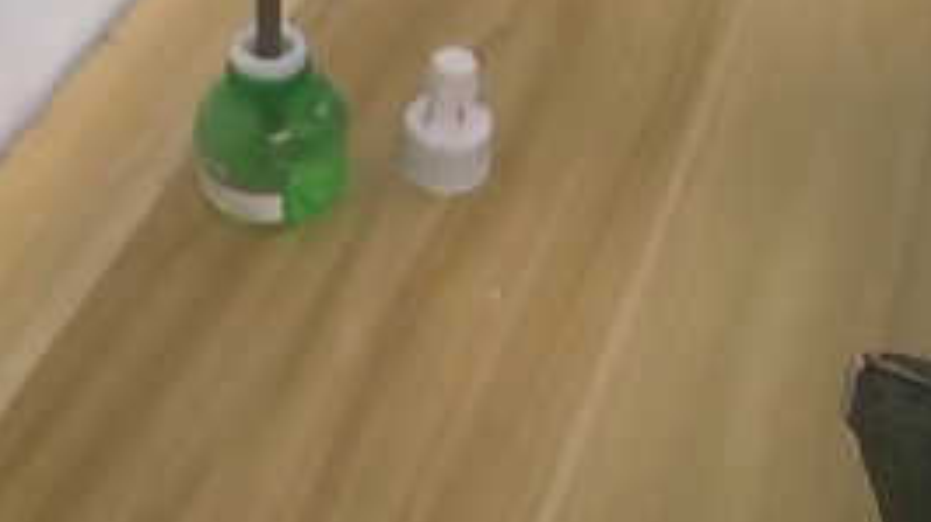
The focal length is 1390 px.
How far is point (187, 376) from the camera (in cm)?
37.0
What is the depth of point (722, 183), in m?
0.411
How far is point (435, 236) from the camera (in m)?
0.400
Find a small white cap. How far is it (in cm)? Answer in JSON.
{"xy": [449, 127], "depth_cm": 39.2}
